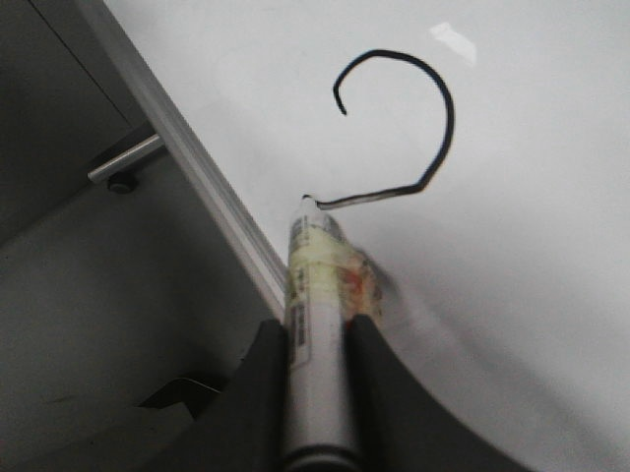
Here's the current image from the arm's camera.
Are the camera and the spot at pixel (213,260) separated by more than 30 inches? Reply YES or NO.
YES

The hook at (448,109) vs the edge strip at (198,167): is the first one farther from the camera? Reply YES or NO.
NO

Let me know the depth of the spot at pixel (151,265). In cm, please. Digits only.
124.8

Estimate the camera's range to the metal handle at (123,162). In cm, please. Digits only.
131.9

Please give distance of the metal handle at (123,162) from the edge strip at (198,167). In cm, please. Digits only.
118.8

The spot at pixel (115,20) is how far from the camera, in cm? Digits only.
28.3

